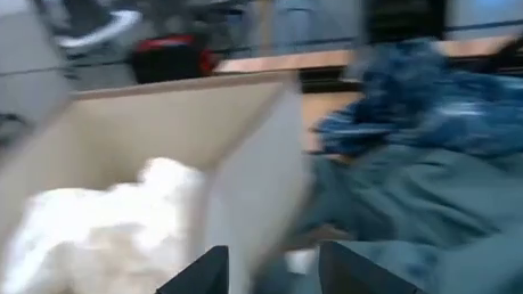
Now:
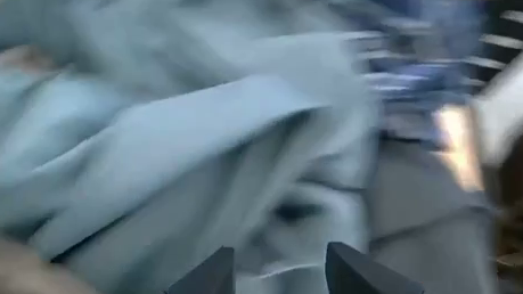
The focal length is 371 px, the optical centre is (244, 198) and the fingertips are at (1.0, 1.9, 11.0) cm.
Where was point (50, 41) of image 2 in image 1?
[343, 219]
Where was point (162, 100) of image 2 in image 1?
[458, 246]
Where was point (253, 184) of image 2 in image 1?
out of view
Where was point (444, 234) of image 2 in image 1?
out of view
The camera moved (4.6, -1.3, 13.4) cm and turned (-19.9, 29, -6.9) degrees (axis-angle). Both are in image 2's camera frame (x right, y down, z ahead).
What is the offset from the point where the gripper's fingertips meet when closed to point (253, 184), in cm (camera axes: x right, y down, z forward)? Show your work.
In image 1: out of view, so can't triangulate
Estimated depth ≈ 18.2 cm
Right of the camera = (x − centre x) × depth ÷ focal length = (253 − 244) × 18.2 ÷ 371 = 0.4 cm
Down from the camera = (y − centre y) × depth ÷ focal length = (184 − 198) × 18.2 ÷ 371 = -0.7 cm
Offset = (right, down, depth) − fingertips = (0.4, -0.7, 18.2) − (1.0, 1.9, 11.0) = (-0.6, -2.6, 7.2) cm
Would the fingertips close on that exact spot? no
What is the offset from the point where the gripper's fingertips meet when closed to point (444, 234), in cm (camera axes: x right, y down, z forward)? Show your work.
In image 1: out of view, so can't triangulate
Estimated depth ≈ 23.4 cm
Right of the camera ≈ 12.8 cm
Down from the camera ≈ 2.3 cm
Offset = (right, down, depth) − fingertips = (12.8, 2.3, 23.4) − (1.0, 1.9, 11.0) = (11.8, 0.4, 12.4) cm
Would the fingertips close on that exact spot? no
